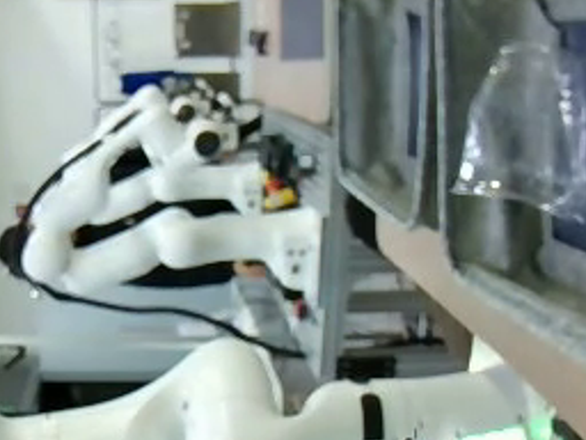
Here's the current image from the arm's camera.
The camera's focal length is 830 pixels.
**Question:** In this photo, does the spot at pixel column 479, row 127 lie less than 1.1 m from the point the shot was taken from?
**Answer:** yes

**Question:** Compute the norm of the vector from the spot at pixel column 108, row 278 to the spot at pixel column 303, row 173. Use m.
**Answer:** 0.577 m

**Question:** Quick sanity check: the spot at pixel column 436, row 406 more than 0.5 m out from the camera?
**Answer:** yes

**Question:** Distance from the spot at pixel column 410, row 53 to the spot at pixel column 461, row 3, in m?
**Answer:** 0.329 m

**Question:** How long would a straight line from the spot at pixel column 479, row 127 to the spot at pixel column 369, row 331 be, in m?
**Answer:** 1.939 m

